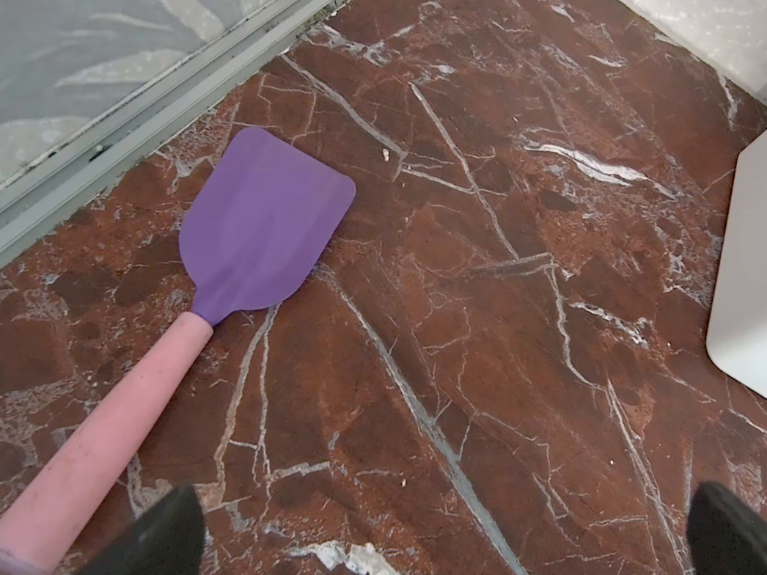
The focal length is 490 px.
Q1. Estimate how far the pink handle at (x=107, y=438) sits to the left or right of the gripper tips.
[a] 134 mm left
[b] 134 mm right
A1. a

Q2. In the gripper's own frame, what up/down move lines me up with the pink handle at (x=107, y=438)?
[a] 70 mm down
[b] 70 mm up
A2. a

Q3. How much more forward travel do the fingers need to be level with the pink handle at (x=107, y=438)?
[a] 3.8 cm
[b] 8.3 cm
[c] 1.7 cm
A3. b

